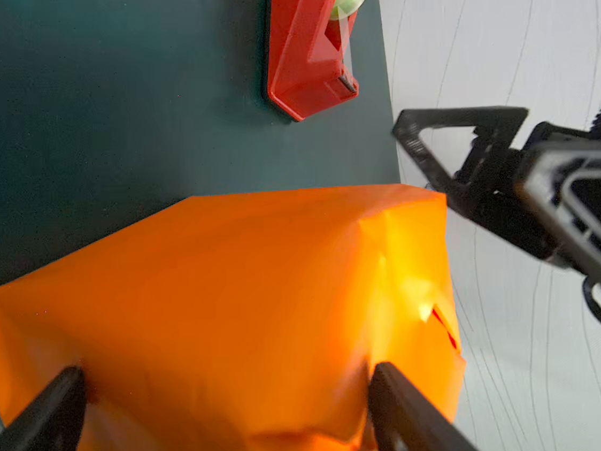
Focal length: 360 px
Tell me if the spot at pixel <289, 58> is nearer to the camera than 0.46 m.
Yes.

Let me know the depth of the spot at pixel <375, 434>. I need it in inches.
3.9 in.

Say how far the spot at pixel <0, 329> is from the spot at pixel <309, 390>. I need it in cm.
10.9 cm.

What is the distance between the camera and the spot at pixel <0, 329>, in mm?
109 mm.

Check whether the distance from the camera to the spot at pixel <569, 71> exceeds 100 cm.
No.

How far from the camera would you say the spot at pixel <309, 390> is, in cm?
7.7 cm.

